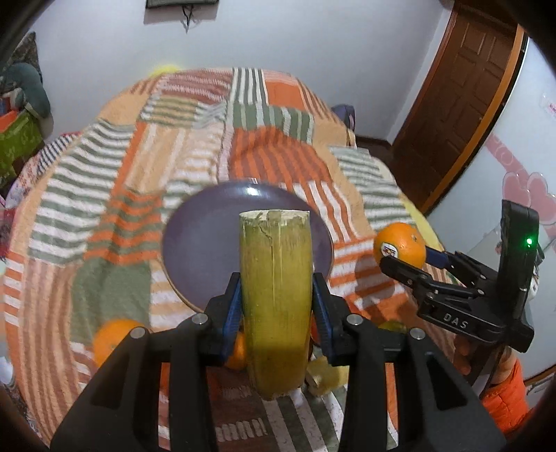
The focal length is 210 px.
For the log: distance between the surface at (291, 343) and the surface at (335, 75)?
170.5 cm

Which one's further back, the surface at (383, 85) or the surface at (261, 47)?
the surface at (383, 85)

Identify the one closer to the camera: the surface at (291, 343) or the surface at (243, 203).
the surface at (291, 343)

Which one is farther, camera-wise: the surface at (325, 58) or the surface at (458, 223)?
the surface at (325, 58)

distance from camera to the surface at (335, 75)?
126.9 cm

